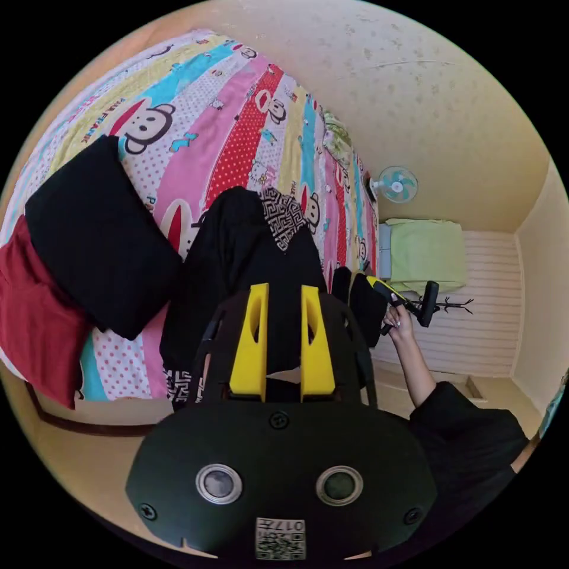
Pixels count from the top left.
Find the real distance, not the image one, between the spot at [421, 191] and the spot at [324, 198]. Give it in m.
approx. 1.67m
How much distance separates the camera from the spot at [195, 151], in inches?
approx. 13in
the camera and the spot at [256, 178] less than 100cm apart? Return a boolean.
true
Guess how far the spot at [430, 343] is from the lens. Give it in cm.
approx. 196cm
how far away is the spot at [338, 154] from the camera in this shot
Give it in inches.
approx. 35in
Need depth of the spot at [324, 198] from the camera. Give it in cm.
approx. 79cm
